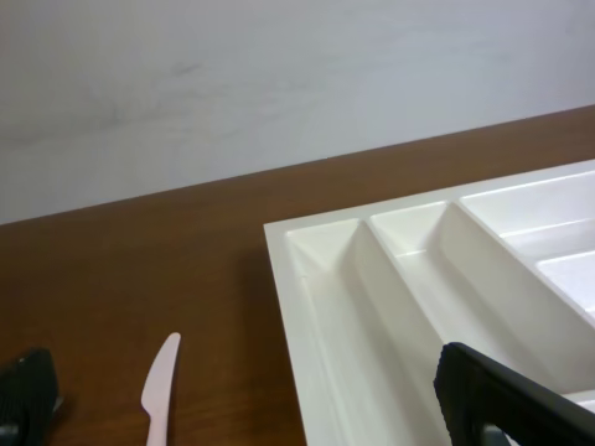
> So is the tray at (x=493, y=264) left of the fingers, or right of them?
Going by the photo, right.
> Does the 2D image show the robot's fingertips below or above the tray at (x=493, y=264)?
In the 2D image, the robot's fingertips are below the tray at (x=493, y=264).
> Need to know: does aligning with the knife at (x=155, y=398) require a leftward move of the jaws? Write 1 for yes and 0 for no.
1
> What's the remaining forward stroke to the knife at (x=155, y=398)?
Around 14 centimeters to go.
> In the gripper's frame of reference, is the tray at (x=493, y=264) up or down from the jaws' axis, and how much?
The gripper's vertical error to the tray at (x=493, y=264), expressed in its own frame, is 9 centimeters down.
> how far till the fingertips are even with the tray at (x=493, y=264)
Roughly 20 centimeters ahead of the tips.
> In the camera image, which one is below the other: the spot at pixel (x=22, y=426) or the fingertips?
In the camera image, the spot at pixel (x=22, y=426) is below the fingertips.
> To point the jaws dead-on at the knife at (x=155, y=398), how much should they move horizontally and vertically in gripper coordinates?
Move 7 centimeters to the left and 18 centimeters down.
